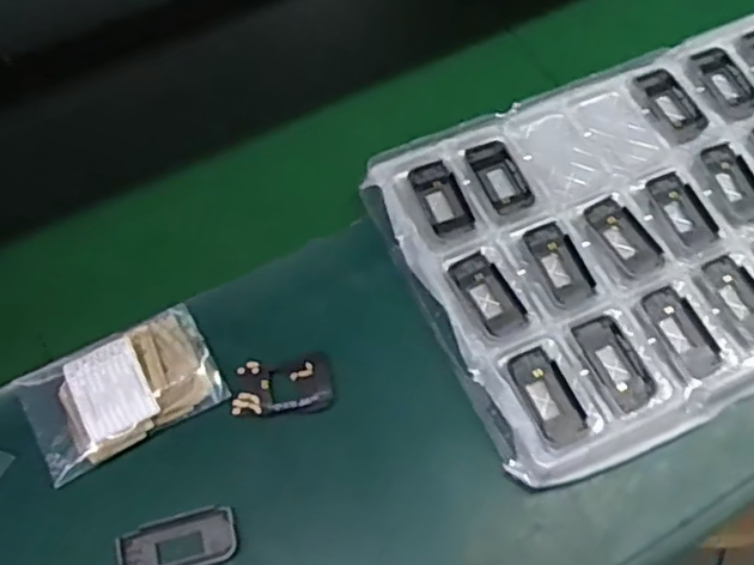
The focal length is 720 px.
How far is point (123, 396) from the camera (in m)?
0.520
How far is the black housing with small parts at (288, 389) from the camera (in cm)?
53.7
